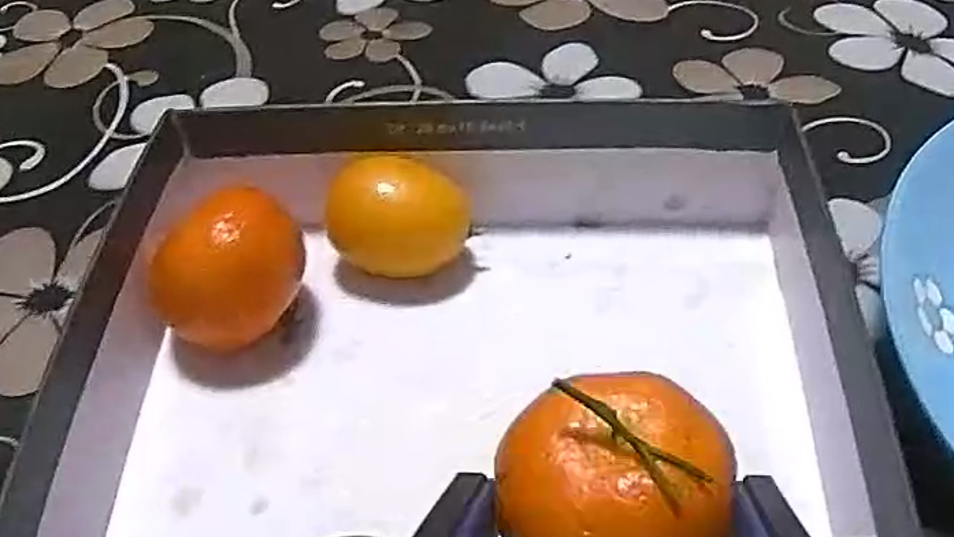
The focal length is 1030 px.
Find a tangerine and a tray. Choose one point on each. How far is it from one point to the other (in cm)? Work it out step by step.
Tangerine: pixel (615, 488), depth ≈ 14.0 cm
Tray: pixel (809, 225), depth ≈ 25.0 cm
Offset across the image ≈ 6.3 cm
Depth offset = 25.0 − 14.0 = 11.0 cm
Distance = √(offset across the image² + depth offset²) = √(6.3² + 11.0²) = 12.7 cm
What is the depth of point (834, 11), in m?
0.393
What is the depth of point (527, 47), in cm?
36.7
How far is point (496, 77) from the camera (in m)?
0.352
